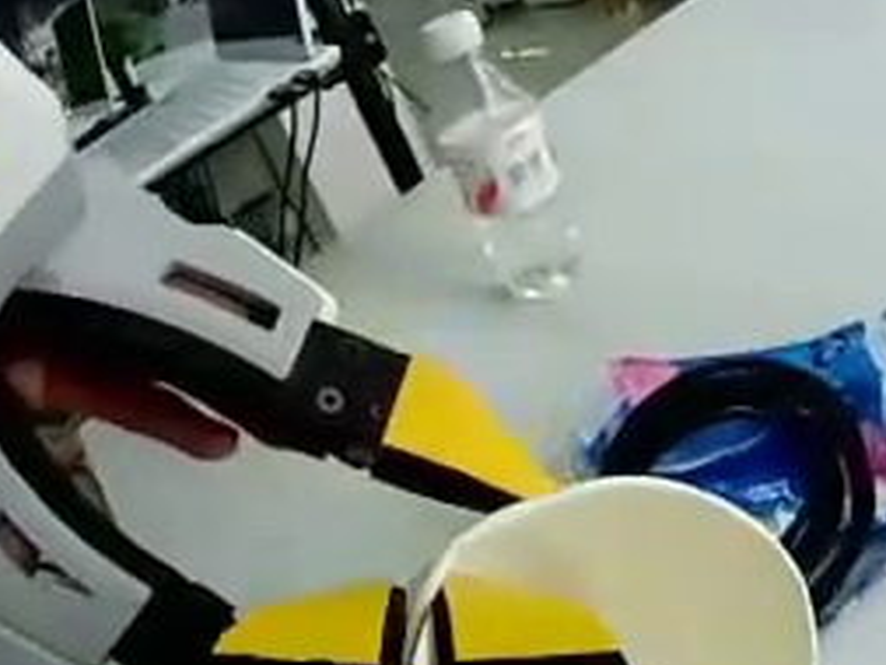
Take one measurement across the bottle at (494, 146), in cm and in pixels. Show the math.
Actual size ≈ 17.2 cm
Edge pixels: (451, 16), (545, 295)
Size in pixels = √((545 - 451)² + (295 - 16)²) = 294 px
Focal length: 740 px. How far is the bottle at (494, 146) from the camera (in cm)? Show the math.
Distance from the camera = focal length · actual size / size in pixels = 740 · 17.2 / 294 = 43.3 cm
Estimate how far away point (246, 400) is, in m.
0.149
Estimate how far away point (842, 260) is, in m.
0.351
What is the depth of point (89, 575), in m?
0.115
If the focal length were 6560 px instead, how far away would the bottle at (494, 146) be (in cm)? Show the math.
Distance from the camera = focal length · actual size / size in pixels = 6560 · 17.2 / 294 = 383.8 cm
